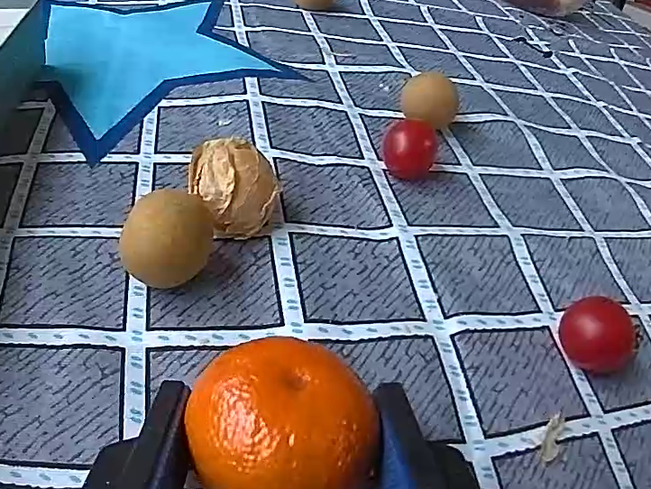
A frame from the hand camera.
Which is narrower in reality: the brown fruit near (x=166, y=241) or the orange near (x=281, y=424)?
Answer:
The brown fruit
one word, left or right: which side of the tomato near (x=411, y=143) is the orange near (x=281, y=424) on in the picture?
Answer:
Left
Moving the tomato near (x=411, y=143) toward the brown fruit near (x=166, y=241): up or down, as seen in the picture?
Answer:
Down
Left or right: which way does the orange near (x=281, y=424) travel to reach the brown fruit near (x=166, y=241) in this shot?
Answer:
Left
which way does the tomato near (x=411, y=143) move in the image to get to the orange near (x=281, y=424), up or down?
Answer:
Down
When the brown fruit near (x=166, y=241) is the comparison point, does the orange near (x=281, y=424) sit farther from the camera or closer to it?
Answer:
Closer
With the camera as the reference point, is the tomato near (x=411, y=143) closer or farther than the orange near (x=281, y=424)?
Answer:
Farther
